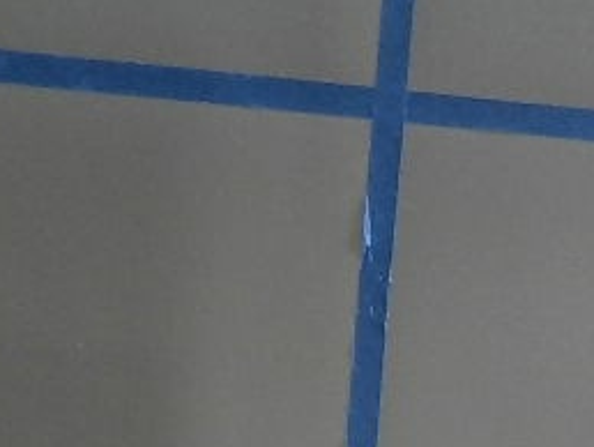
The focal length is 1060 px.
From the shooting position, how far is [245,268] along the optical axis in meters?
0.336

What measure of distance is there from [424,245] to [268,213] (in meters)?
0.049

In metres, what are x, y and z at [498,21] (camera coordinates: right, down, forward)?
(0.063, -0.063, 0.335)

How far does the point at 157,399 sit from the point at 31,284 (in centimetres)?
5.1

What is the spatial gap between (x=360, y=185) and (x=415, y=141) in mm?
22

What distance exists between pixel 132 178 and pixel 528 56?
0.128 m

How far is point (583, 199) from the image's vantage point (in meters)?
0.331

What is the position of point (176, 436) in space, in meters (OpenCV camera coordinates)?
(-0.037, 0.066, 0.335)

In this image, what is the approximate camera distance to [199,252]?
13.27 inches

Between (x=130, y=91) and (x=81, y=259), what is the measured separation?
53 mm

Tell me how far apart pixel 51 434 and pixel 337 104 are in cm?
13.4

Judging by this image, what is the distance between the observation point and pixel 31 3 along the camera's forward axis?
343 millimetres

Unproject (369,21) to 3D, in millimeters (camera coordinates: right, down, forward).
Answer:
(23, -62, 337)

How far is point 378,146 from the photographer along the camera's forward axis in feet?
1.101

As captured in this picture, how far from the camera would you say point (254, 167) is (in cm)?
33.7

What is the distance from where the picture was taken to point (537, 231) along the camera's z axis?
332mm

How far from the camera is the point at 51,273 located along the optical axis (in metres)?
0.339

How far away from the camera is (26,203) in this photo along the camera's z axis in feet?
1.117
